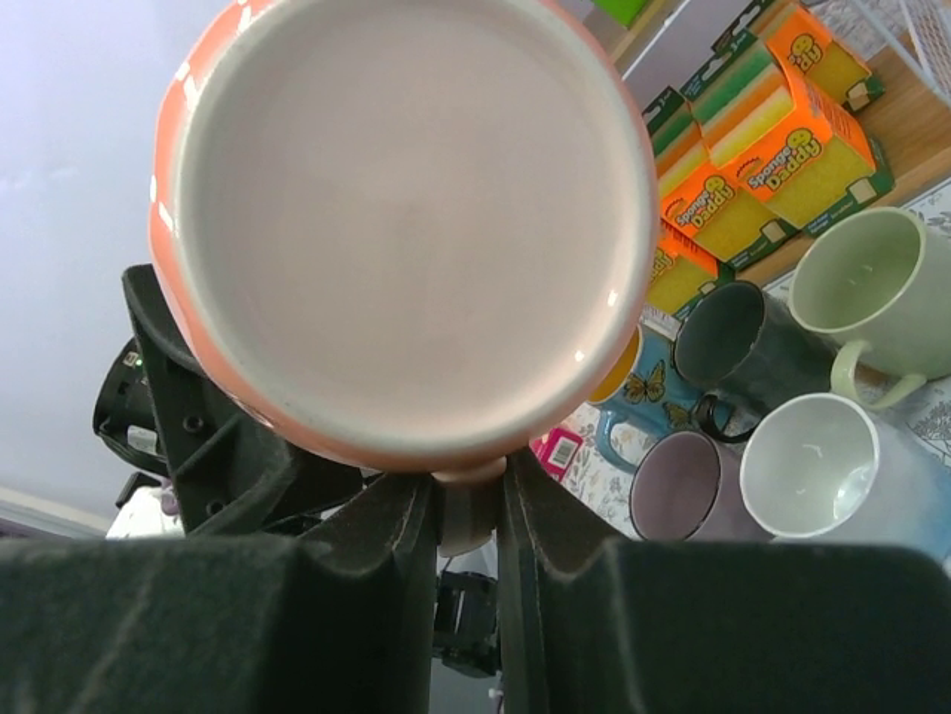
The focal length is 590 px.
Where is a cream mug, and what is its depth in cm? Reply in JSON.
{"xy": [404, 223], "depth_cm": 8.4}
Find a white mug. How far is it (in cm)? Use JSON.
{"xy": [829, 475], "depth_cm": 37.9}
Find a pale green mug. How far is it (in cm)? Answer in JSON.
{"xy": [870, 289], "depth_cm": 39.3}
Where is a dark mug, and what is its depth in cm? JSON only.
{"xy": [758, 371], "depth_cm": 41.8}
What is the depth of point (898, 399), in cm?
35.3
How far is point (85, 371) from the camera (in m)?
0.73
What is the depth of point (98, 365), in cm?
72.9
